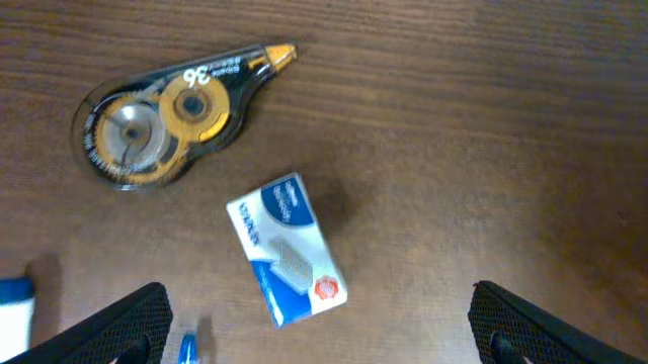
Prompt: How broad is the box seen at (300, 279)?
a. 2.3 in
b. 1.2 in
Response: b

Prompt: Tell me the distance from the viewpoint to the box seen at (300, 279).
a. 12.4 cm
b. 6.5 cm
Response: a

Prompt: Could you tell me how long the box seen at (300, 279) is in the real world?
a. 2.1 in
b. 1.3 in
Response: a

